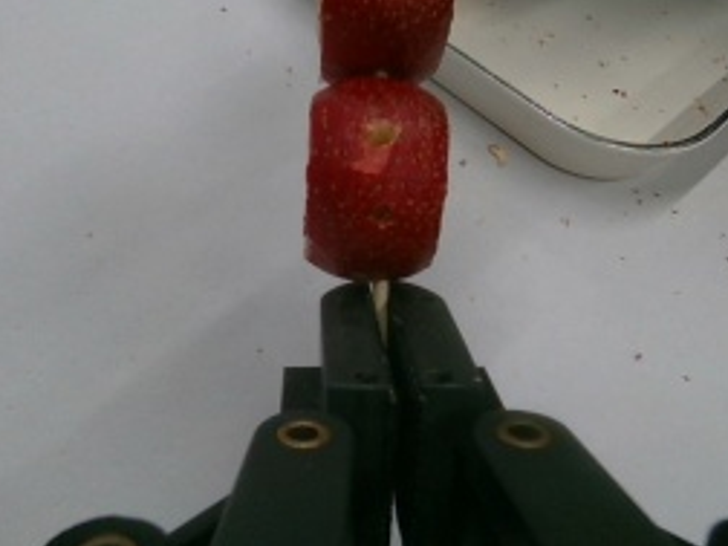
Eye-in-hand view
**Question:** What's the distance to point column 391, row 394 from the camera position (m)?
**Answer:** 0.076 metres

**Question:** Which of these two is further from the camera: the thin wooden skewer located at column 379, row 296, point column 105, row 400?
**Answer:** point column 105, row 400

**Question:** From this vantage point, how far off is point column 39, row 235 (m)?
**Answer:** 0.144 metres

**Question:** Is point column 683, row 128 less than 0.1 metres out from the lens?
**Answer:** no

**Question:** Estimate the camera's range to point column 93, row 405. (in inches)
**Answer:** 4.9 inches

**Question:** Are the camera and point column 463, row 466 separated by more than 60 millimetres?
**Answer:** yes

